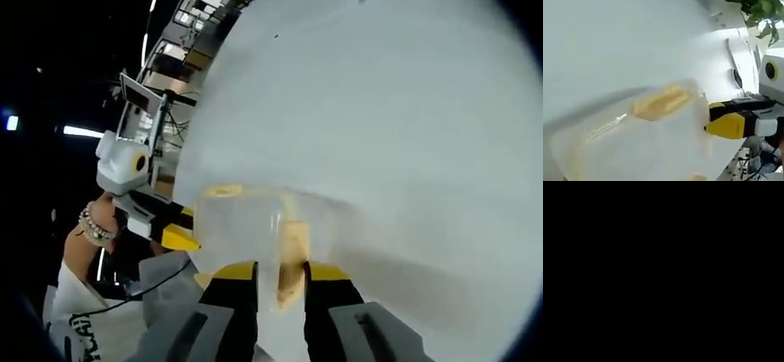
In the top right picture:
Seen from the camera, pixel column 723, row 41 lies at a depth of 60.7 cm.
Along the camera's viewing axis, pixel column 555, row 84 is 13.7 cm out.
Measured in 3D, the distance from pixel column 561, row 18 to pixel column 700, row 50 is 32.0 cm.
